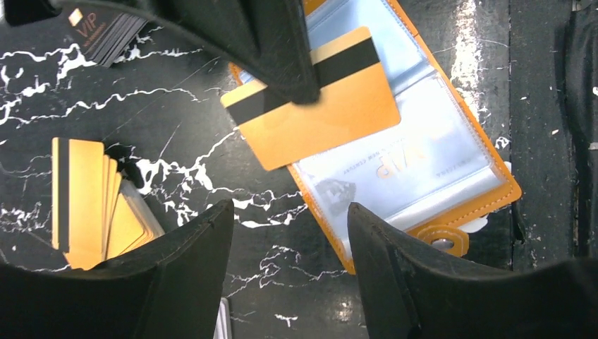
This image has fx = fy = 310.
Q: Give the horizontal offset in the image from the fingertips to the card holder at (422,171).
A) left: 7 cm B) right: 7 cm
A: B)
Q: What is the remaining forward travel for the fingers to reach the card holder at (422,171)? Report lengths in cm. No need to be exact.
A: 2 cm
